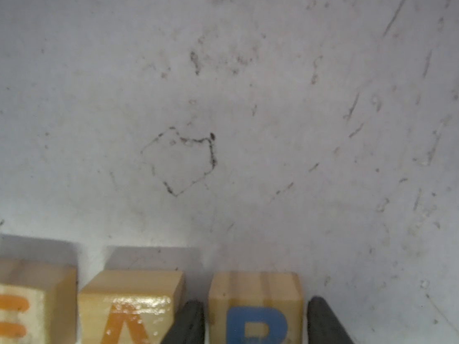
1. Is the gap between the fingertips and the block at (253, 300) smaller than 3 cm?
yes
